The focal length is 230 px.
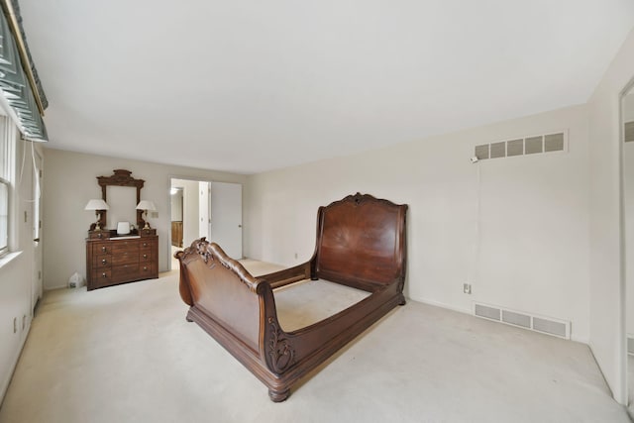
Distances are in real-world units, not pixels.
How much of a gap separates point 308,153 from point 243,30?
2573 millimetres

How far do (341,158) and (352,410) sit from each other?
3357 mm

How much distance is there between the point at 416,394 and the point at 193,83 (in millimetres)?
2659

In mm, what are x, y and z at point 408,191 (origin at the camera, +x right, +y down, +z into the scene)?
(1271, -275, 3199)

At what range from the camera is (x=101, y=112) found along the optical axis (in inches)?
85.3

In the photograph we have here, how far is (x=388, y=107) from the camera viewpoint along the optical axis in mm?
2131

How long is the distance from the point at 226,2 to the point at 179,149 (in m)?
2.87

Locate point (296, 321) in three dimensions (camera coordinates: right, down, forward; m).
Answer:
(-0.22, 1.18, 2.47)

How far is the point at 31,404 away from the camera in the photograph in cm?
140

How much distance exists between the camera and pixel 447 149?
2.86m

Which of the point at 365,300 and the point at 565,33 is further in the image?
the point at 365,300

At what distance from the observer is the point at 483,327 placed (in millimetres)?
2381

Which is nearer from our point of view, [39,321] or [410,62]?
[410,62]

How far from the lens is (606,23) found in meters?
1.19

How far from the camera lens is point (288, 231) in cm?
486

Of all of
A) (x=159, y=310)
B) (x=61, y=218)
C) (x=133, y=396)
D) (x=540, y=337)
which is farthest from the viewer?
(x=61, y=218)

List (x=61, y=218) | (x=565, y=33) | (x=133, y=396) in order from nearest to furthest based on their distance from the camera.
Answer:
(x=565, y=33) → (x=133, y=396) → (x=61, y=218)

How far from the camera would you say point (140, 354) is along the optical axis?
1.90 meters

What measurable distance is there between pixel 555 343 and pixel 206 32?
3583 millimetres

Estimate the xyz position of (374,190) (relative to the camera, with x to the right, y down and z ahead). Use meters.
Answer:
(0.89, -0.32, 3.54)

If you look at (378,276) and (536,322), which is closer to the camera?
(536,322)

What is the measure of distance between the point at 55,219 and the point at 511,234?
6.08m

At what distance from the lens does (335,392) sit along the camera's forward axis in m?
1.52
